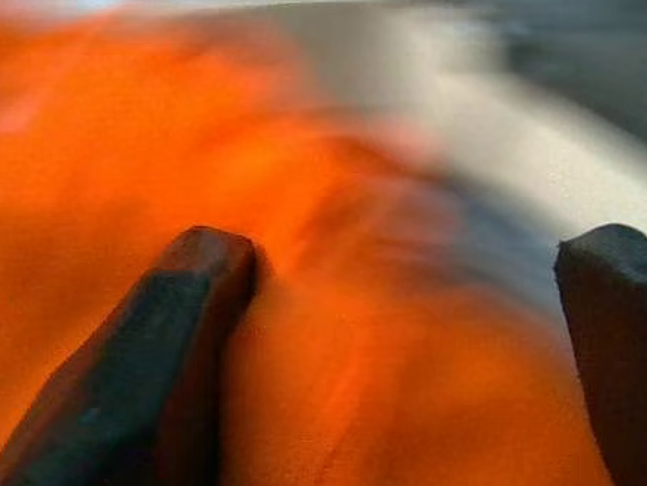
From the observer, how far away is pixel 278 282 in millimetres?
89

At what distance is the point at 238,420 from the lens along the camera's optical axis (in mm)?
72

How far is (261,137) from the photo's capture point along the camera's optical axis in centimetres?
11.2

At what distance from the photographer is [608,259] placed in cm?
8.3

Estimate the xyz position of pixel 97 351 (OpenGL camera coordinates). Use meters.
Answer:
(-0.024, -0.012, -0.065)

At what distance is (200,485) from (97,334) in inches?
0.81

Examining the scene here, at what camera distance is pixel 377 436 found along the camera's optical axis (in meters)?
0.07

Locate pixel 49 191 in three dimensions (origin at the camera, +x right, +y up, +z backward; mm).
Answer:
(-48, 9, -107)

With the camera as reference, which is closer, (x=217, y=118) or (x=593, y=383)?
(x=593, y=383)

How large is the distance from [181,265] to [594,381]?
0.06 meters

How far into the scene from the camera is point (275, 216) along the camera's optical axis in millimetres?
103

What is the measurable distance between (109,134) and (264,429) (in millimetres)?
70

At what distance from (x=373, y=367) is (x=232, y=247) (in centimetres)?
2.9

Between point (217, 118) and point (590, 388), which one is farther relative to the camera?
point (217, 118)

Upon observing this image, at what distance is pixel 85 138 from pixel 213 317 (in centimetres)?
5.9

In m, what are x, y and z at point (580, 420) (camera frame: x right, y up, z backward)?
(0.034, -0.024, -0.077)

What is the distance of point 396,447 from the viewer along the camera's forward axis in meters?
0.07

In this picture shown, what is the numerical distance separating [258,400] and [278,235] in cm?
3.4

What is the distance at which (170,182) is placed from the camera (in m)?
0.11

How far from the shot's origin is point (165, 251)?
8.9 cm
